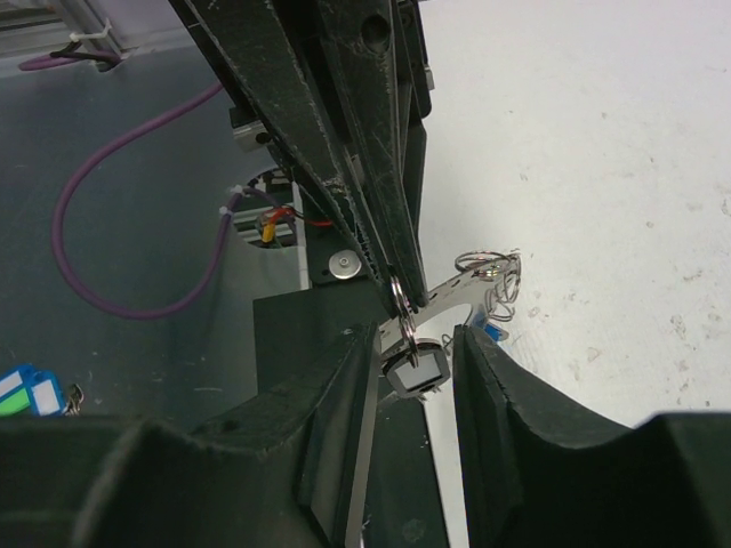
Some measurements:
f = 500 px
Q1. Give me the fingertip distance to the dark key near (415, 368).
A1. approx. 0.021 meters

